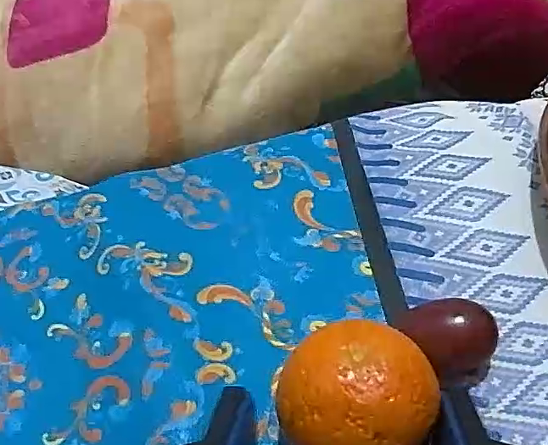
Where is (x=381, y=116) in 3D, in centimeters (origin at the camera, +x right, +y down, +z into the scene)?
(4.2, -4.3, 20.4)

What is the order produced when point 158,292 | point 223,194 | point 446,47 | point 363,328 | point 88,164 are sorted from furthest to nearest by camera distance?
point 88,164
point 446,47
point 223,194
point 158,292
point 363,328

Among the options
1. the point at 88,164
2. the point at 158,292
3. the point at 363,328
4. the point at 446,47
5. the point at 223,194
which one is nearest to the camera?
the point at 363,328

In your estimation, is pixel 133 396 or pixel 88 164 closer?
pixel 133 396

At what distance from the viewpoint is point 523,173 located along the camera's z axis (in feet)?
0.55

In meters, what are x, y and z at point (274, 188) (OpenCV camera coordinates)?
(0.000, -0.012, 0.177)

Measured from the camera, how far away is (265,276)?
156mm

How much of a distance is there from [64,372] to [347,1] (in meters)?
0.29

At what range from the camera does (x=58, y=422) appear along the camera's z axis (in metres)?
0.13

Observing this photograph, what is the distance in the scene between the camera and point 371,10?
1.065 ft

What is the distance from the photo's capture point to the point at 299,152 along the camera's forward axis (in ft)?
0.62

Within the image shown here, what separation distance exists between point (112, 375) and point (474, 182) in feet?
0.43

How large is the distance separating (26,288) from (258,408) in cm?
9.0

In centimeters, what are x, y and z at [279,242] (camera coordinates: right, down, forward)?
(0.2, 0.6, 16.4)

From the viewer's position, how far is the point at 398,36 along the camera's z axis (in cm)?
32.6

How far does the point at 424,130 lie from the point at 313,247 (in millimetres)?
70

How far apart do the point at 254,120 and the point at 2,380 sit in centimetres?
23.9

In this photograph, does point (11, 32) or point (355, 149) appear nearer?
point (355, 149)

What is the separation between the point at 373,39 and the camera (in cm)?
32.6

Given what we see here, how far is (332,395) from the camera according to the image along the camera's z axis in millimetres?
101

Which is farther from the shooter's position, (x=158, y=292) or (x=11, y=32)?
(x=11, y=32)

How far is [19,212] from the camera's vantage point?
0.614ft

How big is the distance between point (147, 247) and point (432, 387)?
0.323ft
